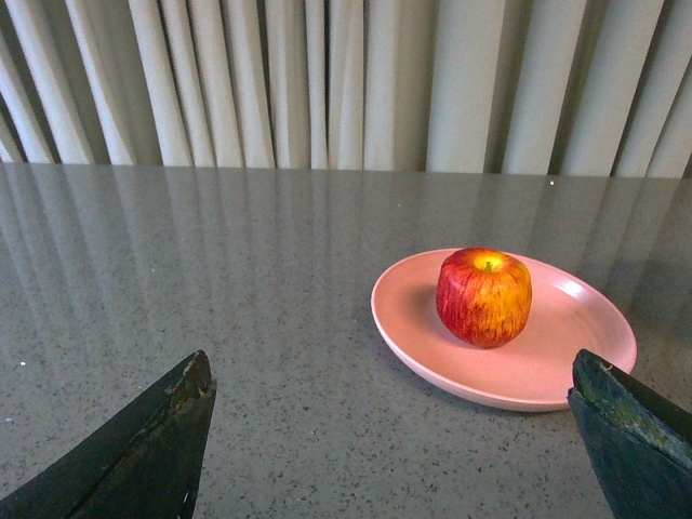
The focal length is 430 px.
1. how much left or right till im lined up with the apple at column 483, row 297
Right 0.086 m.
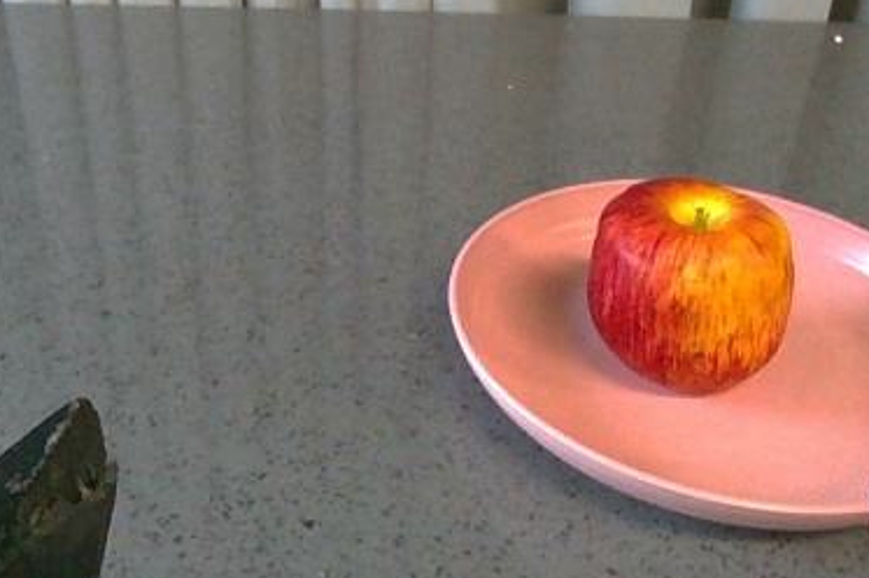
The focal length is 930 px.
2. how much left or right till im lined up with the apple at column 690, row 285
Right 0.086 m.
